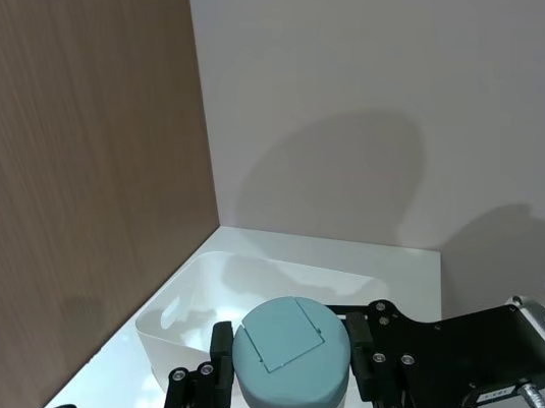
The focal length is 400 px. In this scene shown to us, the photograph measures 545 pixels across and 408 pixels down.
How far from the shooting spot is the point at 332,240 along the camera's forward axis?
2.919 ft

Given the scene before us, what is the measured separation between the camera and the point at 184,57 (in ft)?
2.48

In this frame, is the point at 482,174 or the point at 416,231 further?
the point at 416,231

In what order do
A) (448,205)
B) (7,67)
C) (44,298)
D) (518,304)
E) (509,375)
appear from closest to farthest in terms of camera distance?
(509,375)
(518,304)
(7,67)
(44,298)
(448,205)

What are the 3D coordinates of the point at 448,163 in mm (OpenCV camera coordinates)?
(323, -75, 733)

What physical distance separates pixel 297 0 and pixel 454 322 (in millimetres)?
616

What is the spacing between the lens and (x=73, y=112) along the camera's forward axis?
538 mm

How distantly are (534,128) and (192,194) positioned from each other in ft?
2.10

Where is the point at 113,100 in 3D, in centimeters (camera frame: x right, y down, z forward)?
(-23.9, -15.7, 60.2)

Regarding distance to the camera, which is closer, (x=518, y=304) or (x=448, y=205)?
(x=518, y=304)

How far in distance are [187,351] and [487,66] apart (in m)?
0.62

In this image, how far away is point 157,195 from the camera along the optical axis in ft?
2.39

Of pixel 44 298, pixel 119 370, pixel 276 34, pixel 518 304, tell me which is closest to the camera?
pixel 518 304

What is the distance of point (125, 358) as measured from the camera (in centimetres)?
61.5

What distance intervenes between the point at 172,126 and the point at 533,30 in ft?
2.01

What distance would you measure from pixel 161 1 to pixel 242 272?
1.563 feet

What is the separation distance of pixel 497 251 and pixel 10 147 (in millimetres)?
826

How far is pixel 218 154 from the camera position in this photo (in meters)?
0.88

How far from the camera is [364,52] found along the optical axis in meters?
0.69

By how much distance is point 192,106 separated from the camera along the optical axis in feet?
2.62

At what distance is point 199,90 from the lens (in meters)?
0.81

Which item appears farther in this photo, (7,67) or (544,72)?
(544,72)

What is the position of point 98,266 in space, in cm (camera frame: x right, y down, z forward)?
(-26.5, 9.5, 61.1)
